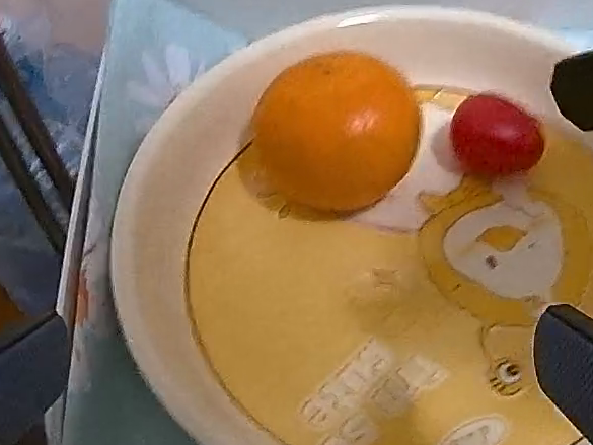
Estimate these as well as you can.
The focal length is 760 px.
Query: Which side edge, left or right, could the small red fruit at x=497, y=135 reach with the shorter sideways trip?
(a) left
(b) right
Result: b
Query: Which side border of the image, left or right, has more space between it and the small red fruit at x=497, y=135?
(a) left
(b) right
Result: a
